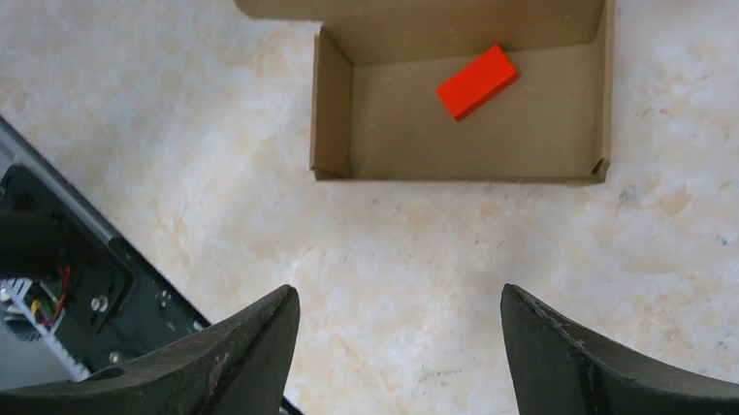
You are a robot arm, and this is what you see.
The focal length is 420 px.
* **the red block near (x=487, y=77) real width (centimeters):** 3
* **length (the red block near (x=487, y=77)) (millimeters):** 49
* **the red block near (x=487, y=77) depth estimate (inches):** 11
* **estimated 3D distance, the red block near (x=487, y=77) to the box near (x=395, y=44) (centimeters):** 7
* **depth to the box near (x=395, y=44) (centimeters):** 29
